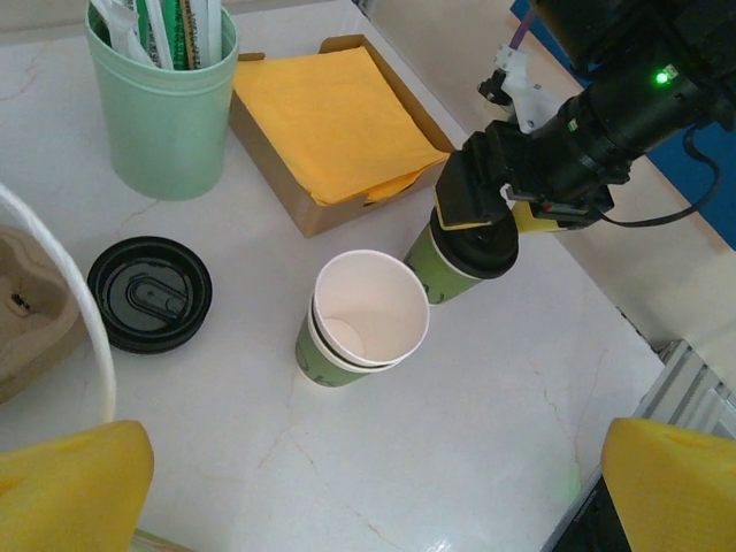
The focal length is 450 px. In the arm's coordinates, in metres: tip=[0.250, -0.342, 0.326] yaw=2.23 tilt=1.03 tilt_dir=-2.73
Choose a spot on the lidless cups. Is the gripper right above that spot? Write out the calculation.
Lidless cups: at (370, 308)
Where the gripper would land: (227, 515)
Error right in the picture ≈ 0.087 m
Error up in the picture ≈ 0.154 m
Picture right, in the arm's axes = (cos(yaw), sin(yaw)) = (cos(2.23), sin(2.23)) = (-0.612, 0.790)
Picture up, in the arm's axes = (-sin(yaw), cos(yaw)) = (-0.790, -0.612)
Move = error right · picture right + error up · picture up = 0.087 · (-0.612, 0.790) + 0.154 · (-0.790, -0.612) = (-0.175, -0.026) m
New position = tip + move = (0.250, -0.342) + (-0.175, -0.026) = (0.075, -0.368) m
Distance to move = √((-0.175)² + (-0.026)²) = 0.177 m
Lined up (within 0.02 m)? 0.177 ≥ 0.02, so no
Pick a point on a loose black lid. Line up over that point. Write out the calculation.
Loose black lid: at (150, 293)
Where the gripper would land: (227, 515)
Error right in the picture ≈ -0.088 m
Error up in the picture ≈ 0.156 m
Picture right, in the arm's axes = (cos(yaw), sin(yaw)) = (cos(2.23), sin(2.23)) = (-0.612, 0.790)
Picture up, in the arm's axes = (-sin(yaw), cos(yaw)) = (-0.790, -0.612)
Move = error right · picture right + error up · picture up = -0.088 · (-0.612, 0.790) + 0.156 · (-0.790, -0.612) = (-0.069, -0.165) m
New position = tip + move = (0.250, -0.342) + (-0.069, -0.165) = (0.181, -0.507) m
Distance to move = √((-0.069)² + (-0.165)²) = 0.179 m
Already lined up (within 0.02 m)? 0.179 ≥ 0.02, so no
